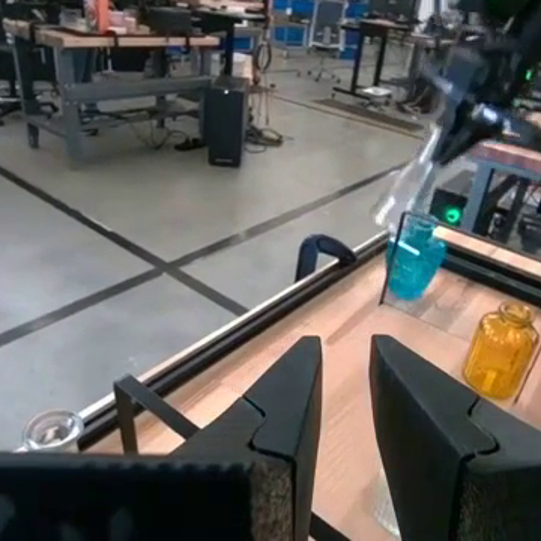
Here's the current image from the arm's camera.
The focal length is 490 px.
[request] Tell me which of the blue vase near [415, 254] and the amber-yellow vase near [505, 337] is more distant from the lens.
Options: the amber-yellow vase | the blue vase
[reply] the blue vase
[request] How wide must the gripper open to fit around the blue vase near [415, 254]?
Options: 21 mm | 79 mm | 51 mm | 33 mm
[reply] 79 mm
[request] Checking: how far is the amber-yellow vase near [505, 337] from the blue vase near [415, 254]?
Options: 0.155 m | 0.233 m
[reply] 0.233 m
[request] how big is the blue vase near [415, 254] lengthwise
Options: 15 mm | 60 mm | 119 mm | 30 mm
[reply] 119 mm
